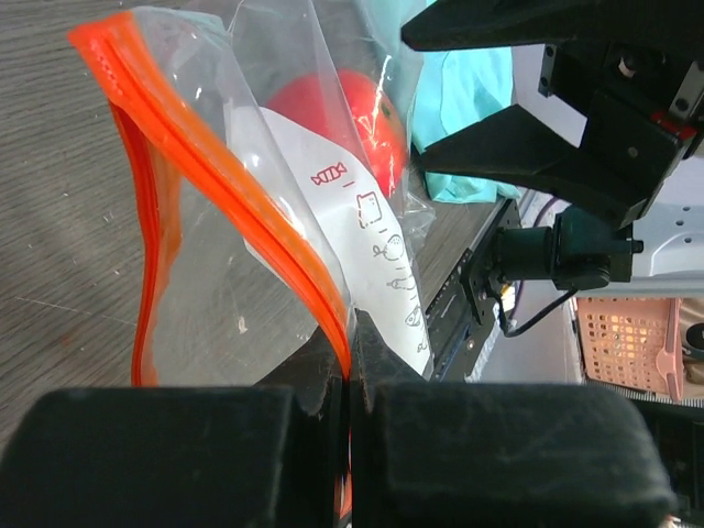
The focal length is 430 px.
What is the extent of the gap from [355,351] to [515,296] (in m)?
0.53

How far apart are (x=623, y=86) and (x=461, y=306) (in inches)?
11.06

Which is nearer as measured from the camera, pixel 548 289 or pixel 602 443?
pixel 602 443

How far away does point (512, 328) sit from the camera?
56.3cm

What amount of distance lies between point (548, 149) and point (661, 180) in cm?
6.0

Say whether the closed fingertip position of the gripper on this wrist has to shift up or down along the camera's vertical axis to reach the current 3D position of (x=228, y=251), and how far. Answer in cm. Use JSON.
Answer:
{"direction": "up", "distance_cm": 2.5}

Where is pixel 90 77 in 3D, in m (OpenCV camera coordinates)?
(-0.108, -0.077, 0.175)

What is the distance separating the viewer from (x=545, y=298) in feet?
2.33

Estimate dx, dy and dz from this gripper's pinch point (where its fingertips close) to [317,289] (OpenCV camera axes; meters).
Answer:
(-0.006, -0.011, -0.050)

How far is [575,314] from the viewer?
0.91 meters

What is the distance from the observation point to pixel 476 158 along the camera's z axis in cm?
25.4

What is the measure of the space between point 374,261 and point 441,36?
4.19 inches

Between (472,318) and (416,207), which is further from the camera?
(472,318)

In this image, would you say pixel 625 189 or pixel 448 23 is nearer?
pixel 448 23

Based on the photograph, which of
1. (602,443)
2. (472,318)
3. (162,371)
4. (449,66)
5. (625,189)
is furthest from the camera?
(472,318)

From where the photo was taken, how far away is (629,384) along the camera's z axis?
930 mm

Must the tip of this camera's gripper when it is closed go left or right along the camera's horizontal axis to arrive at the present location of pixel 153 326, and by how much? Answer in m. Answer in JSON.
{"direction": "left", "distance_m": 0.087}

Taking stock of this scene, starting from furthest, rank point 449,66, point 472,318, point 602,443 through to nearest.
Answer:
point 472,318, point 449,66, point 602,443

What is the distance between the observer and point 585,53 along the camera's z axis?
0.21 m

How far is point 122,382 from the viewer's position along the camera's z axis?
18.1 cm

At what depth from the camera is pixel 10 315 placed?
0.497ft

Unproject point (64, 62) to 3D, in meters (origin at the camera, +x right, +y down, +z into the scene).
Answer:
(-0.113, -0.080, 0.168)

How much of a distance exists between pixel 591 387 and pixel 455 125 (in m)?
0.44

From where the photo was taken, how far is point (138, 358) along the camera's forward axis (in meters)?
0.18

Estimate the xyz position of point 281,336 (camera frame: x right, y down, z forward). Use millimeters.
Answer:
(-42, 41, 253)

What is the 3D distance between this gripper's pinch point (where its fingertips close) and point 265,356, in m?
0.11

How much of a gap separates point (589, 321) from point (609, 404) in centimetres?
100.3
